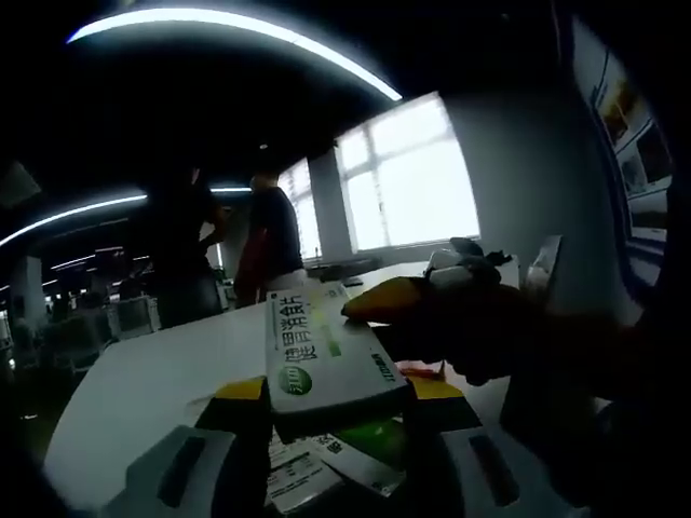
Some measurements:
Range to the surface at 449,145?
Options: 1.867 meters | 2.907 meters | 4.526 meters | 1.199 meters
1.867 meters
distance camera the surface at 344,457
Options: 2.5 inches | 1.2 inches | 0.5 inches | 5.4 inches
5.4 inches
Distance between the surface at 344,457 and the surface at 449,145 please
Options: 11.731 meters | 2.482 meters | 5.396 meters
2.482 meters
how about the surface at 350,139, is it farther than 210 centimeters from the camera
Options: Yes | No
Yes
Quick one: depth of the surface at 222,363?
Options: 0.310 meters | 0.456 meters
0.456 meters
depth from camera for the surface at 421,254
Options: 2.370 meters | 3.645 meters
2.370 meters
